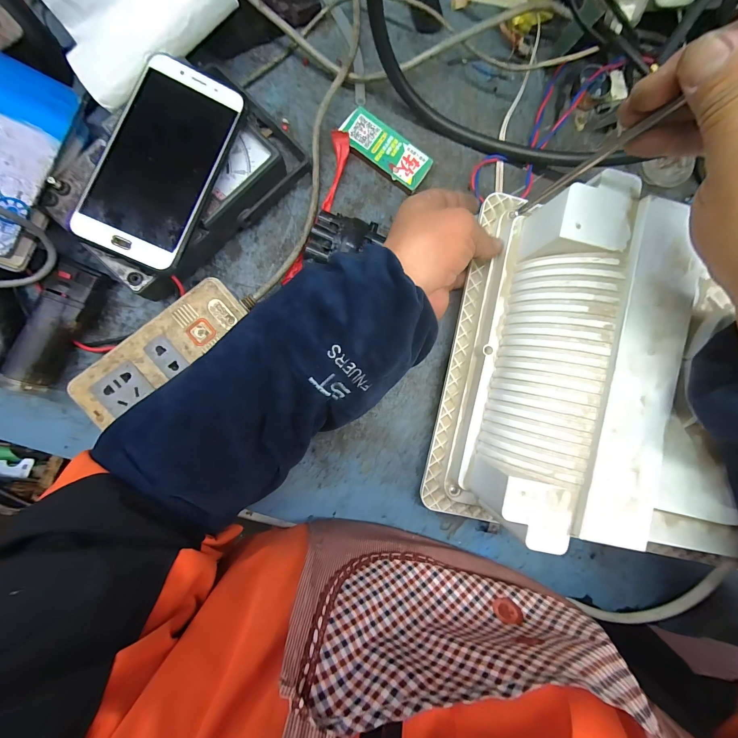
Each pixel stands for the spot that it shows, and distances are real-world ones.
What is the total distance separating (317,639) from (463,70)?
0.486m

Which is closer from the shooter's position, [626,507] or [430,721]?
[430,721]

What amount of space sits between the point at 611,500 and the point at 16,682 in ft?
1.004

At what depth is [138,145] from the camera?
24.0cm

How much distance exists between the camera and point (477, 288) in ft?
0.976

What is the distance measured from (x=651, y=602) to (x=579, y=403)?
0.278 metres

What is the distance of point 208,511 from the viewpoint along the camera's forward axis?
8.03 inches

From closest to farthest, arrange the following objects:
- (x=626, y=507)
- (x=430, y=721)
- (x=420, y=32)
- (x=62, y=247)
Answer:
(x=430, y=721) < (x=626, y=507) < (x=62, y=247) < (x=420, y=32)

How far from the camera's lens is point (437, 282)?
0.727 ft

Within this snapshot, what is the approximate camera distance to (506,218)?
0.287 metres

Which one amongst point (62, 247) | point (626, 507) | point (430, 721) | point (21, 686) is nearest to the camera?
point (21, 686)

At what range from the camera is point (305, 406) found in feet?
0.664

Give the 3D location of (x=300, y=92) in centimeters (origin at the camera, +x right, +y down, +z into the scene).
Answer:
(-6.7, -27.0, 31.3)

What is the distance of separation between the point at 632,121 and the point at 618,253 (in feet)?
0.254

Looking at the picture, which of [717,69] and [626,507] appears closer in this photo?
[717,69]

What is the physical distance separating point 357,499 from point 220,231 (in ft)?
0.887

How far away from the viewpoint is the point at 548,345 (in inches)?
9.20

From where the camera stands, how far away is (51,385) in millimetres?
273

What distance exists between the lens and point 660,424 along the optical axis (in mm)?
217

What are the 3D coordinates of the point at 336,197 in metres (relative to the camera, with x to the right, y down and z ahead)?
(-0.031, -0.166, 0.310)

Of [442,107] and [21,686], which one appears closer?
[21,686]

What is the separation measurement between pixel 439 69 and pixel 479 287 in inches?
9.12

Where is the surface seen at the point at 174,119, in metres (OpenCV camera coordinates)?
(-0.147, -0.189, 0.242)
